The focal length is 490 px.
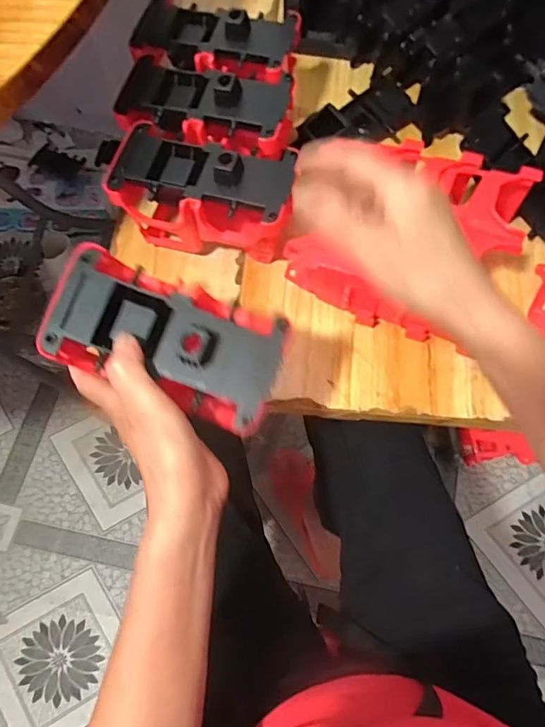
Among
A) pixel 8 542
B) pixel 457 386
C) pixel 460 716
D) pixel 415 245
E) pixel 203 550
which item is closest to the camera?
pixel 415 245

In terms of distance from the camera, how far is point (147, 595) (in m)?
0.284

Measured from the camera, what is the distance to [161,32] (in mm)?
485

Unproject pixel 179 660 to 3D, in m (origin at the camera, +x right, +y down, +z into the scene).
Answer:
(-0.056, 0.177, 0.287)

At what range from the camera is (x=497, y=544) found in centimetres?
87.9

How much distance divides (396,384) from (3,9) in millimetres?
403

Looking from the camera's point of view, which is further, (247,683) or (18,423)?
(18,423)

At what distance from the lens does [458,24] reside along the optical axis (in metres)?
0.499

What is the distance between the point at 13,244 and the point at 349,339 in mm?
990

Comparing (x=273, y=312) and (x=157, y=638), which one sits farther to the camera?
(x=273, y=312)

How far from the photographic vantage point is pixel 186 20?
492 millimetres

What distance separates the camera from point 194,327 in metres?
0.306

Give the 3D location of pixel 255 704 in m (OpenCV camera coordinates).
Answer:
(-0.016, 0.326, 0.457)

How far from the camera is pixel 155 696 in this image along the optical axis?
0.279 meters

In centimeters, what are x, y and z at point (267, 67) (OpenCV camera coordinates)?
(-0.4, -26.6, 45.6)

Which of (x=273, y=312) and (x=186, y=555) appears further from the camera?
(x=273, y=312)

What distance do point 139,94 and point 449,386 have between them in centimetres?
37.9

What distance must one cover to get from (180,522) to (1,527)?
2.578ft

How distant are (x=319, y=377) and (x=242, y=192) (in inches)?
6.67

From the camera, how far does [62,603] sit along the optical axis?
84.8cm

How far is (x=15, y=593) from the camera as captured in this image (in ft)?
2.800

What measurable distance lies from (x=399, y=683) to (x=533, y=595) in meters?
0.603

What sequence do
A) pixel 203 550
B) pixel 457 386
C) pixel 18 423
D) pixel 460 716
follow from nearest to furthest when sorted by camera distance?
pixel 203 550 < pixel 460 716 < pixel 457 386 < pixel 18 423
